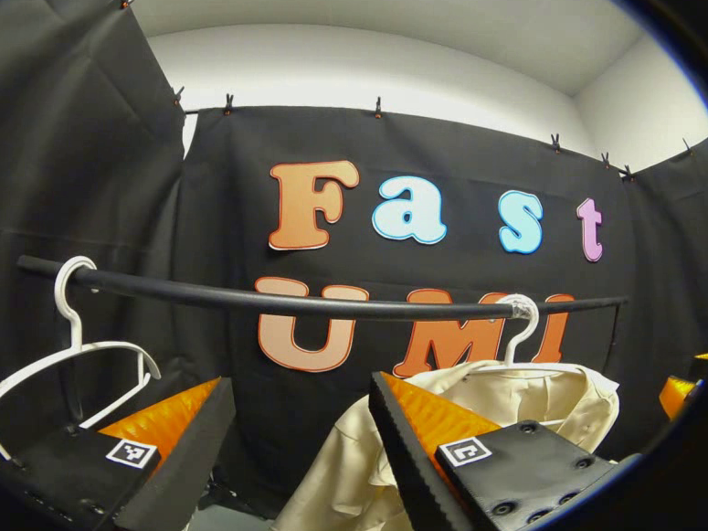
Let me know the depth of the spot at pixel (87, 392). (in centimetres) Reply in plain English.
The distance from the camera to the spot at pixel (87, 392) is 39.5 centimetres.

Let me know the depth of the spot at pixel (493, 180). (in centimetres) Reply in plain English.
The distance from the camera to the spot at pixel (493, 180) is 97.1 centimetres.

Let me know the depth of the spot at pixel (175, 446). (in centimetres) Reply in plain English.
The distance from the camera to the spot at pixel (175, 446) is 7.0 centimetres.

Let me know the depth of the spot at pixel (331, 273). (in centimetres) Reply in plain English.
The distance from the camera to the spot at pixel (331, 273) is 91.0 centimetres.

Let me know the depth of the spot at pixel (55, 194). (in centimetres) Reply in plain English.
The distance from the camera to the spot at pixel (55, 194) is 31.3 centimetres.

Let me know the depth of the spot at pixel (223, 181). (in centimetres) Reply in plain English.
The distance from the camera to the spot at pixel (223, 181) is 95.8 centimetres.

